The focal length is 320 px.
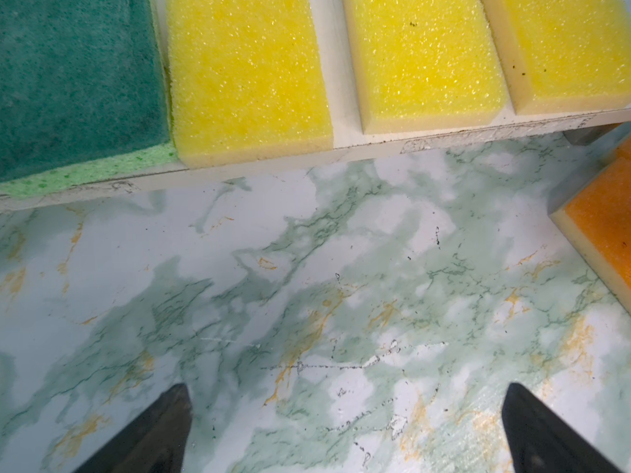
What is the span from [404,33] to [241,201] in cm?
13.7

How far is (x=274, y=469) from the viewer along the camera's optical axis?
188 mm

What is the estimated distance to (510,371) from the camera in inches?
7.81

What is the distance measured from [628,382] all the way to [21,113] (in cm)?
35.6

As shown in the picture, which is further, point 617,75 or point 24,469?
point 24,469

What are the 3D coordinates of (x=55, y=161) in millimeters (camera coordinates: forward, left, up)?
(135, 101, 28)

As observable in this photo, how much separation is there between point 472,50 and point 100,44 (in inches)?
6.83

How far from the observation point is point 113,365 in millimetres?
200

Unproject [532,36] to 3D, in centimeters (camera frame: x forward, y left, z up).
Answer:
(15.3, -11.4, 9.8)

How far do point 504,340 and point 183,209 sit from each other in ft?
0.739

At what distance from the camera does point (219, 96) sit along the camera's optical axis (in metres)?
0.142

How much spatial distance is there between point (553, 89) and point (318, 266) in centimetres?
16.0

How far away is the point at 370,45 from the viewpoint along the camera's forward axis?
0.149 meters

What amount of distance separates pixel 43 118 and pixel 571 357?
30.9 cm

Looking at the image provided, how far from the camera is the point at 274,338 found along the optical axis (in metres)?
0.203

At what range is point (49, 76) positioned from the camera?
0.143 metres

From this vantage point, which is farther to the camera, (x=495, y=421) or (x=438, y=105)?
(x=495, y=421)

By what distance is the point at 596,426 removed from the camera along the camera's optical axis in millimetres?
191

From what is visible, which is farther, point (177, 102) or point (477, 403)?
point (477, 403)

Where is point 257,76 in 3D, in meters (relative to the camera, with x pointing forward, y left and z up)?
(0.145, 0.025, 0.068)

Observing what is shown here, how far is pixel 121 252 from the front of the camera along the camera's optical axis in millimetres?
214
